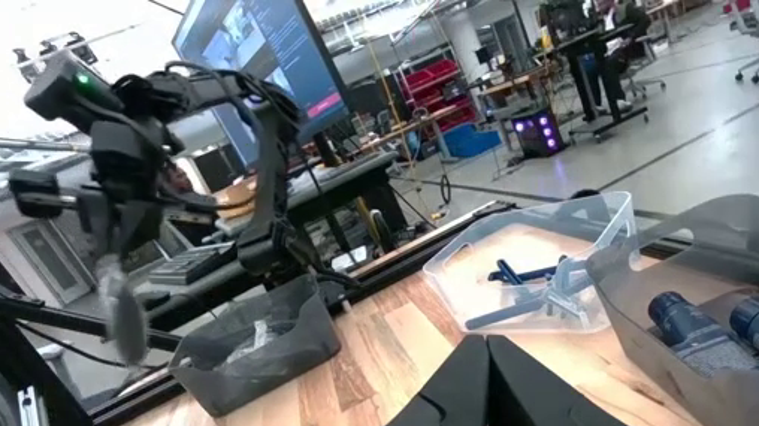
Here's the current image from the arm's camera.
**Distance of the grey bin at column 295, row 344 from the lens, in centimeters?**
~59.3 centimeters

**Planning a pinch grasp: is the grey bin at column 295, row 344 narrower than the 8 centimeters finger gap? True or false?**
false

